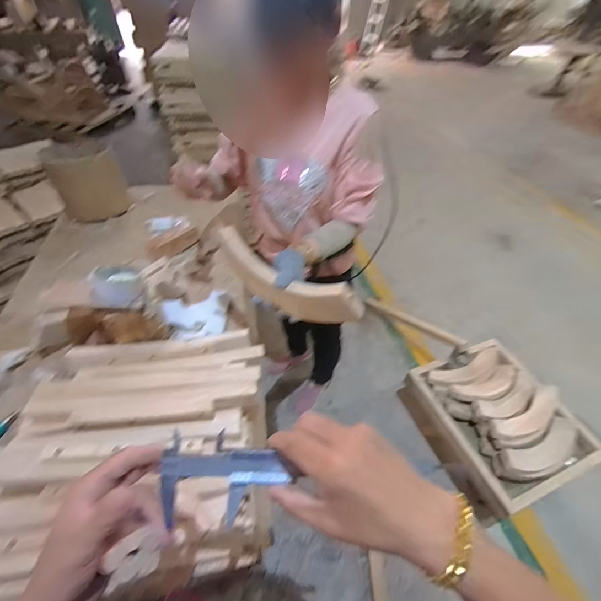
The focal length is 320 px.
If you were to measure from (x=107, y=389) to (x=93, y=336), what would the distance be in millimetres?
222

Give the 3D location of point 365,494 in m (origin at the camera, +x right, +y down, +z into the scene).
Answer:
(0.042, 0.127, 0.209)

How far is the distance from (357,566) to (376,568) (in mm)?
68

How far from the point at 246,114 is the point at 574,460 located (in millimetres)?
1477

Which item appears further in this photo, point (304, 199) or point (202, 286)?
point (202, 286)

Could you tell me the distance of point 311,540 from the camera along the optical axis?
116.0 centimetres

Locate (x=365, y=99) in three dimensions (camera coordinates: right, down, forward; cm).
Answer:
(13.4, -41.7, 66.2)

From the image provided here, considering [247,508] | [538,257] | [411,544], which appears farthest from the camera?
[538,257]

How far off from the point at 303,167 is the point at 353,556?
1285 mm

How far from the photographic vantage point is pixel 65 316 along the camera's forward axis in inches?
27.90

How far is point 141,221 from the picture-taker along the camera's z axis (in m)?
1.08

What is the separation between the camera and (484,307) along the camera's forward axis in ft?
6.14

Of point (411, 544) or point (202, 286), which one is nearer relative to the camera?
point (411, 544)

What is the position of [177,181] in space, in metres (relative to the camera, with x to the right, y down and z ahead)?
(-0.241, -0.233, 0.625)

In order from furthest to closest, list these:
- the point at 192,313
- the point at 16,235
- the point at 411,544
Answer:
the point at 16,235 > the point at 192,313 > the point at 411,544

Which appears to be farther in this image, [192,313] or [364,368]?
[364,368]

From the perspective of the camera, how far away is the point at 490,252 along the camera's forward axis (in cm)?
252.0

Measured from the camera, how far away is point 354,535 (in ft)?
0.70

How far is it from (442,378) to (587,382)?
2.550 feet

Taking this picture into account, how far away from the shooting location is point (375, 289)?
1911 millimetres

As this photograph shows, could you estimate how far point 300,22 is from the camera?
57.0 centimetres

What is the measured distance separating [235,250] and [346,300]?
23.2cm

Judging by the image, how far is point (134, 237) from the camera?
107.4 cm
